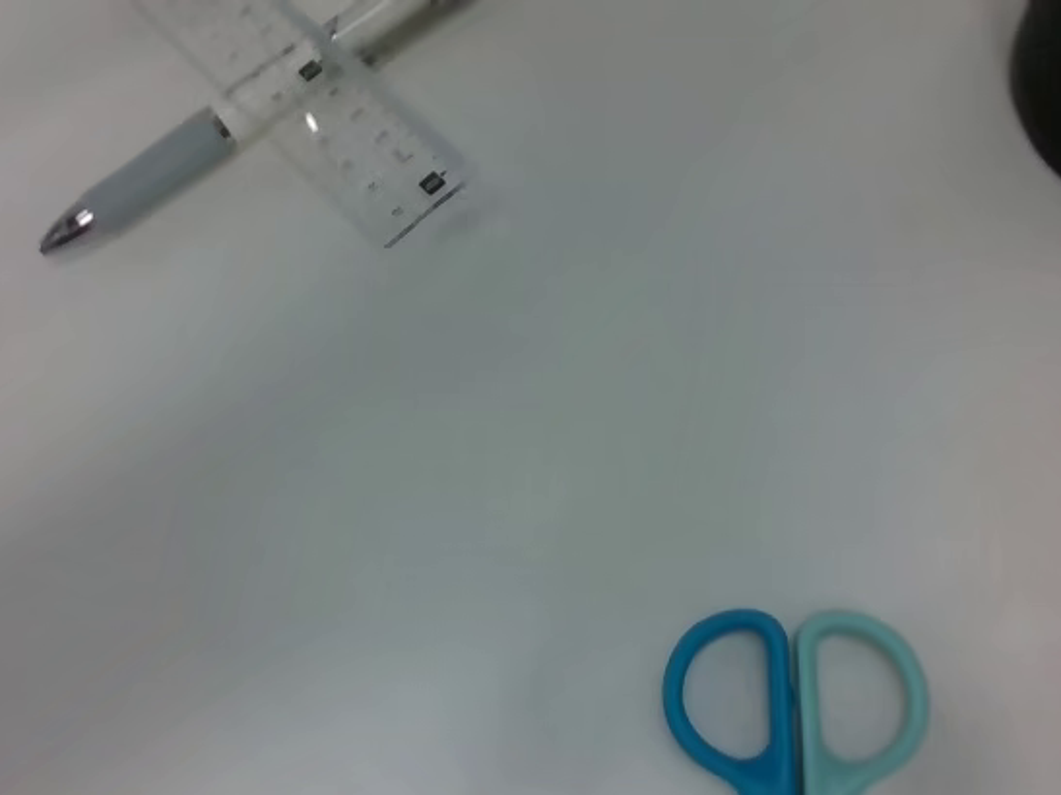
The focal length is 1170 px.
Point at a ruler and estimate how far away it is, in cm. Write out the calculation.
Location: (319, 127)
Endpoints: (260, 134), (343, 47)
Apparent span = √((343 − 260)² + (134 − 47)²) = 120 px
Physical span ≈ 3.0 cm
Distance = focal length × physical span / apparent span = 1170 × 3.0 / 120 = 29.2 cm
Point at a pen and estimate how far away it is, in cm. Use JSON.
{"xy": [146, 187], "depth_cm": 29.6}
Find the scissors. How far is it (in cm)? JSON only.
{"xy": [794, 747], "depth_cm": 23.8}
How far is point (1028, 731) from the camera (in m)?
0.238
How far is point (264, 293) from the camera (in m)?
0.289
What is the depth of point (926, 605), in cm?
24.7
